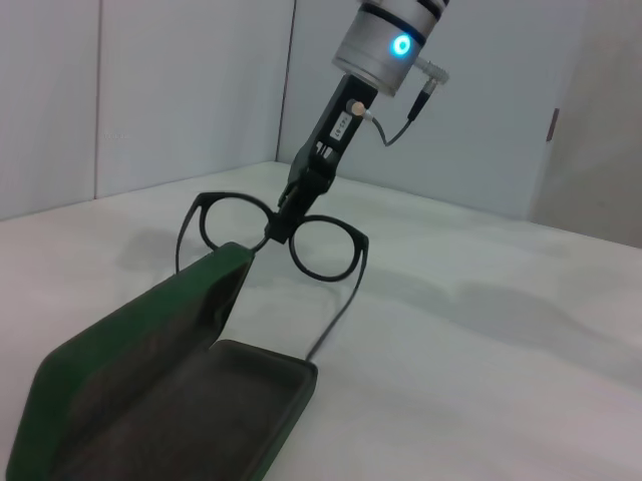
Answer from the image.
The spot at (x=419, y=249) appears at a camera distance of 25.3 inches.
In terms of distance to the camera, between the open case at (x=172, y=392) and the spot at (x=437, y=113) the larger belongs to the spot at (x=437, y=113).
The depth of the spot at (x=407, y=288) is 21.0 inches.
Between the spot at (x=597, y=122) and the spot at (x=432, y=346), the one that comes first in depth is the spot at (x=432, y=346).
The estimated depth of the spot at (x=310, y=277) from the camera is 20.6 inches.
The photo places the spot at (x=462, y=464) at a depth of 12.3 inches.
